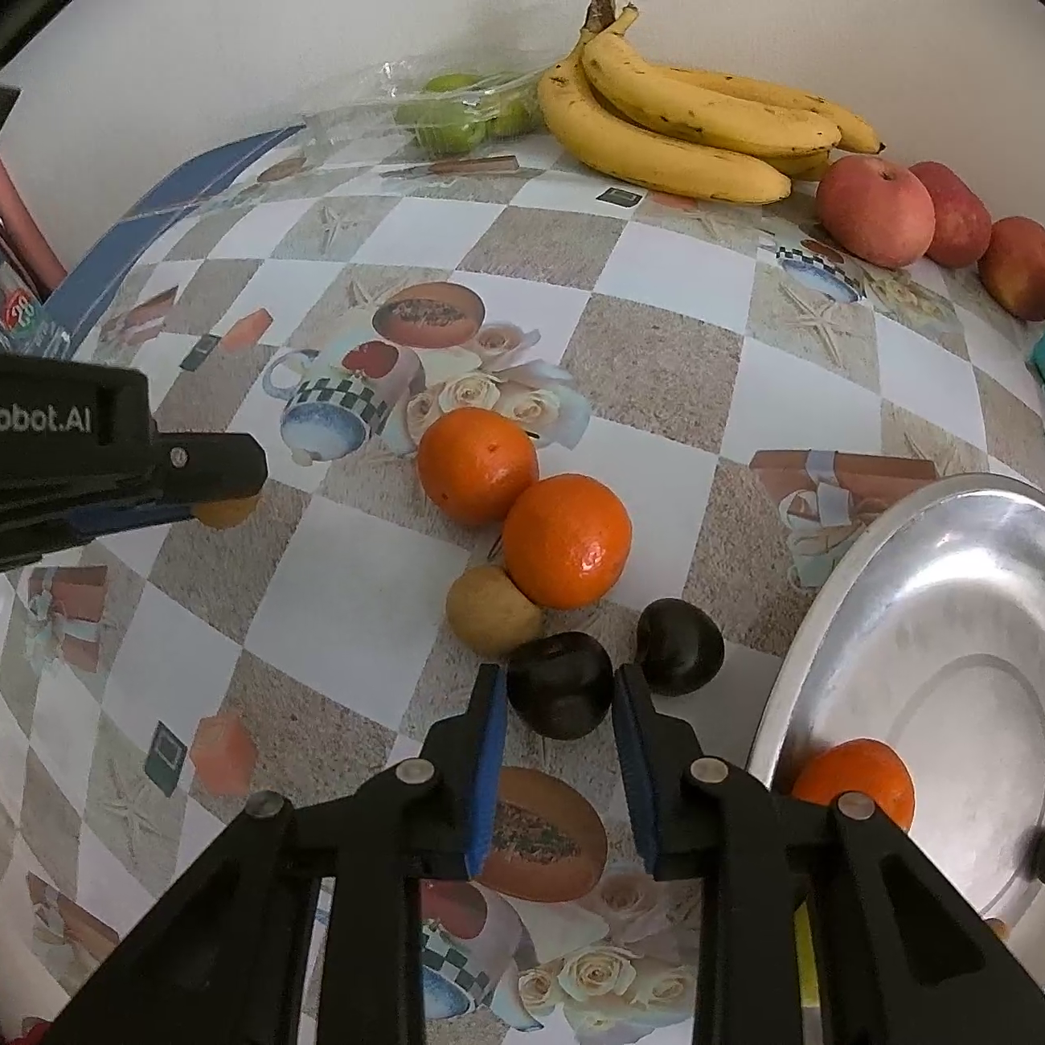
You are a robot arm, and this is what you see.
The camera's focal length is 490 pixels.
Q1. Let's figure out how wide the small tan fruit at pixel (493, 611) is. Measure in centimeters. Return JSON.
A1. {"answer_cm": 2.5}

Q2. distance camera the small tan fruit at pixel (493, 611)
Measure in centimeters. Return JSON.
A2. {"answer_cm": 12.7}

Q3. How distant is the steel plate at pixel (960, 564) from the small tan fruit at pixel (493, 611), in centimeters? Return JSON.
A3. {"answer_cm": 16.6}

